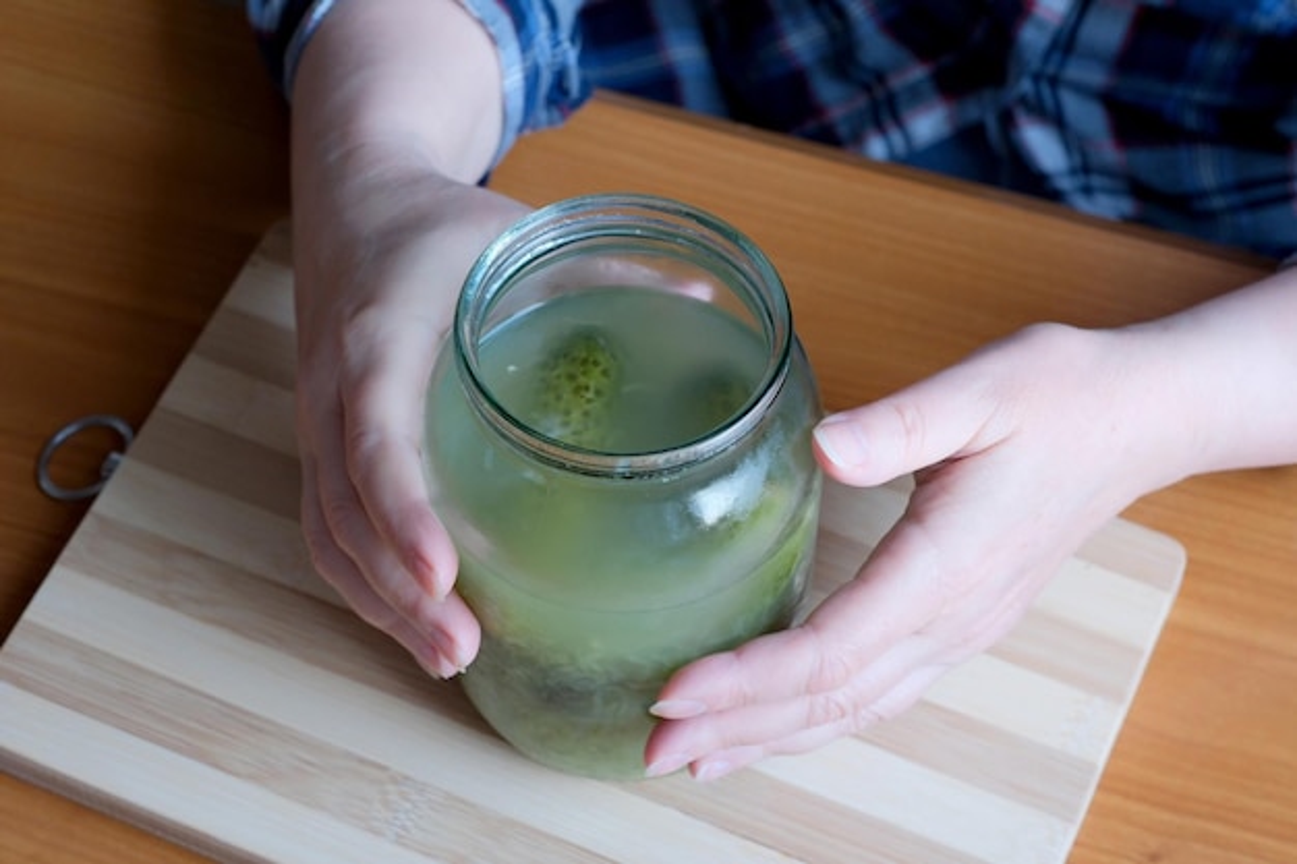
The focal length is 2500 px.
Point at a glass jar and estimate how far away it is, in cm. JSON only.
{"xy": [620, 465], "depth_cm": 63.9}
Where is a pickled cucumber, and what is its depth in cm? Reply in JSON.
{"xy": [579, 390], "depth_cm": 68.3}
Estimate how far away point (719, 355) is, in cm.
69.9
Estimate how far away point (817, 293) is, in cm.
88.7
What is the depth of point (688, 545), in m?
0.667
